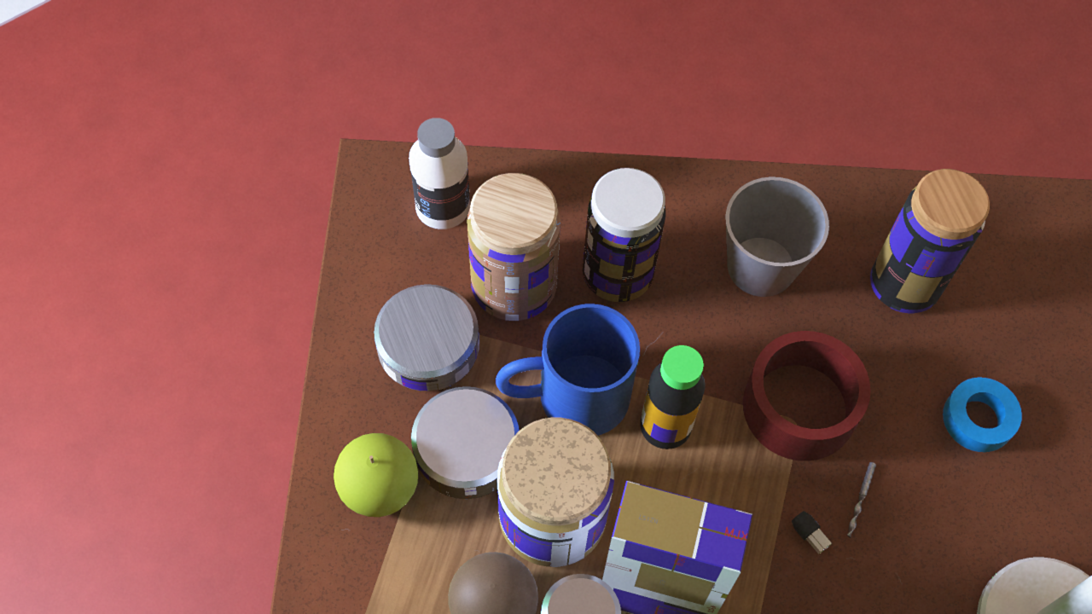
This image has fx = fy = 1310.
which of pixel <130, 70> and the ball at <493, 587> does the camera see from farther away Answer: pixel <130, 70>
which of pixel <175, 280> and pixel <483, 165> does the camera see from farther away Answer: pixel <175, 280>
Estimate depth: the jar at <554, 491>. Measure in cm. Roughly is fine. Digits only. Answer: 92
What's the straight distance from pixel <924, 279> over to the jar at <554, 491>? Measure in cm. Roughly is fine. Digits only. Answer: 36
